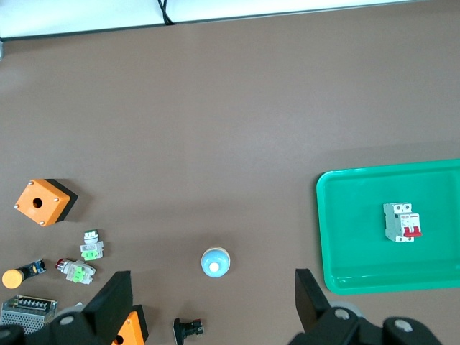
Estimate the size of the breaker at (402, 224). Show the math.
Real span ≈ 7.6 cm
Opposite edges: (401, 203), (404, 242)
Apparent span = √((404 - 401)² + (242 - 203)²) = 39 px
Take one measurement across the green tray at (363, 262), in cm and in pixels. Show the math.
Real span ≈ 26.5 cm
Opposite edges: (387, 165), (395, 290)
Apparent span = √((395 - 387)² + (290 - 165)²) = 125 px
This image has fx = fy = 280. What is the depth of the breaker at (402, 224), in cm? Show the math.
Distance from the camera = focal length × real span / apparent span = 280 × 7.6 / 39 = 54.6 cm
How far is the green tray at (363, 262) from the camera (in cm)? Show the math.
Distance from the camera = focal length × real span / apparent span = 280 × 26.5 / 125 = 59.4 cm
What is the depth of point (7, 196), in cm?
64.2
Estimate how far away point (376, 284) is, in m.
0.587
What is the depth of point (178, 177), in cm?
62.2
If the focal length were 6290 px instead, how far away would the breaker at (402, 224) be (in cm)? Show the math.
Distance from the camera = focal length × real span / apparent span = 6290 × 7.6 / 39 = 1225.7 cm
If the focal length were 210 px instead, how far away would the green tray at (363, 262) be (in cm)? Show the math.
Distance from the camera = focal length × real span / apparent span = 210 × 26.5 / 125 = 44.5 cm
